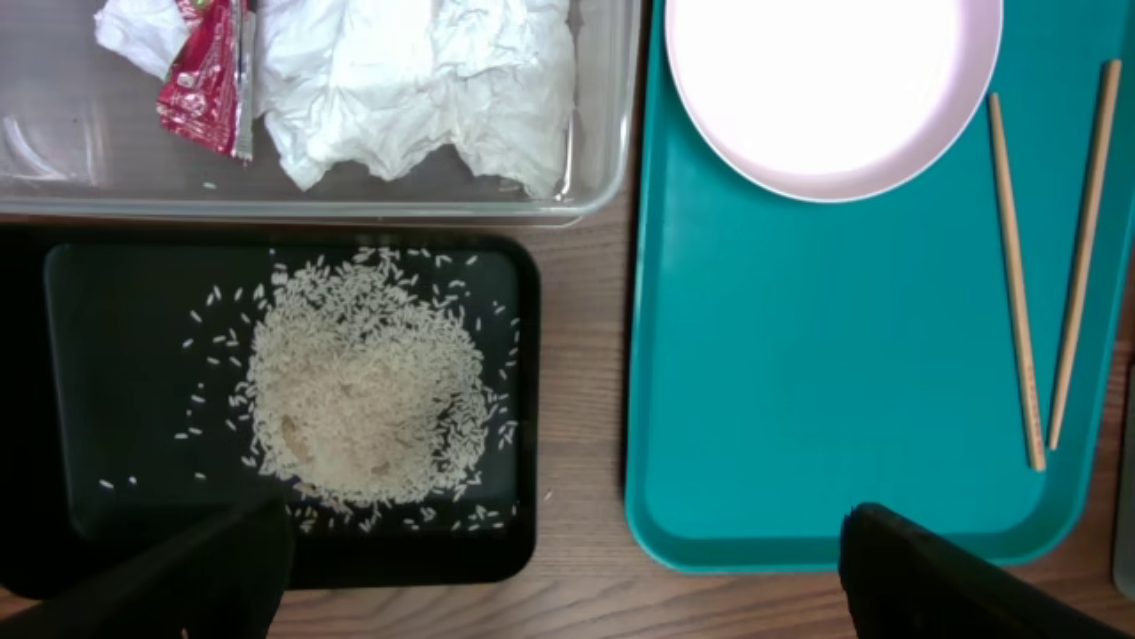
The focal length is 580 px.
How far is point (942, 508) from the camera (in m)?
0.376
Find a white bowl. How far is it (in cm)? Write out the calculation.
Position in the image: (834, 87)
Edge pixels: (681, 101), (981, 101)
Apparent size = 981 − 681 = 300 px
Real size ≈ 17.0 cm
Distance from the camera = focal length × real size / apparent size = 580 × 17.0 / 300 = 32.9 cm
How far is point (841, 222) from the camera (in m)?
0.340
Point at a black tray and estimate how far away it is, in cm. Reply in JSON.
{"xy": [119, 281], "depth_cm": 30.4}
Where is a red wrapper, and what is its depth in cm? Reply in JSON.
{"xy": [206, 91], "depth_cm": 25.0}
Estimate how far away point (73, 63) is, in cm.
28.7
